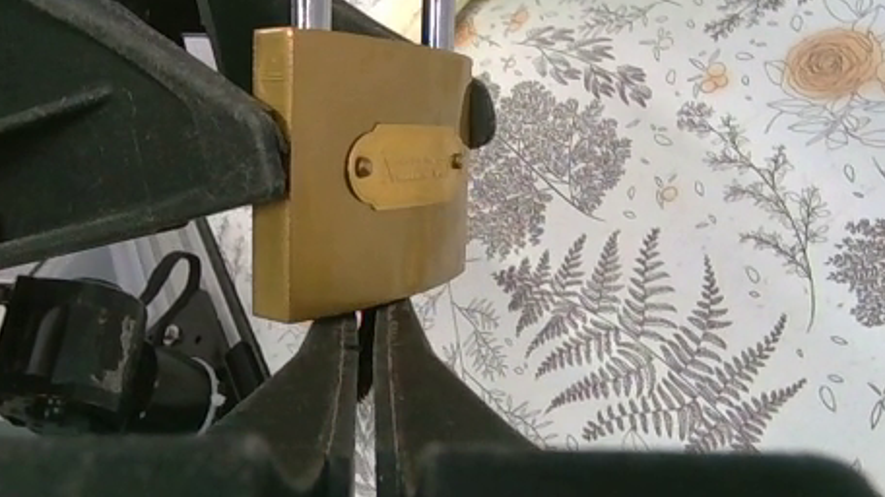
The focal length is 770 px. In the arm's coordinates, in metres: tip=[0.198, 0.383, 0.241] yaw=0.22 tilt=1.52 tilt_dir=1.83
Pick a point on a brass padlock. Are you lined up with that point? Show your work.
Brass padlock: pixel (365, 231)
Going straight down, the gripper lands at: (370, 308)
Offset right in the image ≈ 0.017 m
Offset up in the image ≈ -0.002 m
Image right, in the arm's axes = (cos(yaw), sin(yaw)) = (cos(0.22), sin(0.22)) = (0.976, 0.218)
Image up, in the arm's axes = (-sin(yaw), cos(yaw)) = (-0.218, 0.976)
Move = offset right × image right + offset up × image up = 0.017 × (0.976, 0.218) + (-0.002) × (-0.218, 0.976) = (0.017, 0.002) m
New position = tip + move = (0.198, 0.383) + (0.017, 0.002) = (0.215, 0.385) m
Length of the move = √(0.017² + 0.002²) = 0.017 m
Lined up (within 0.02 m)? 0.017 < 0.02, so yes
